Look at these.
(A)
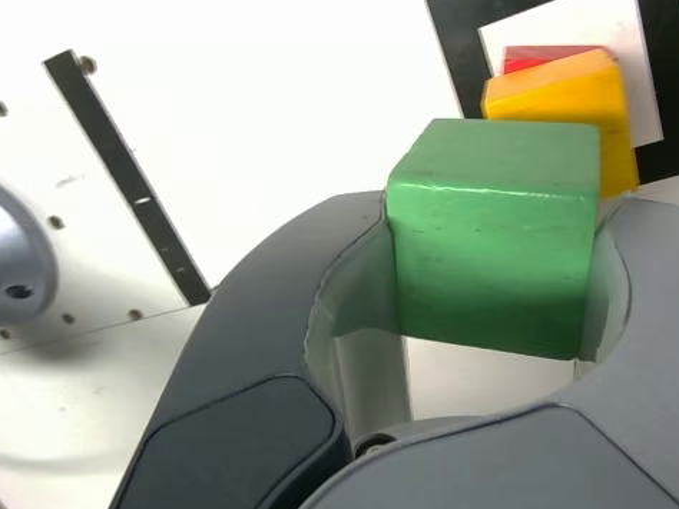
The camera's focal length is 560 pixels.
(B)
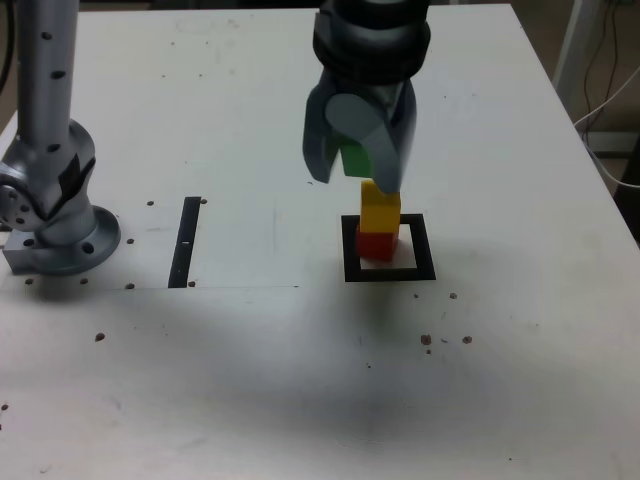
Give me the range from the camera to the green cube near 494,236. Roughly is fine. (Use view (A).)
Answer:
4 inches
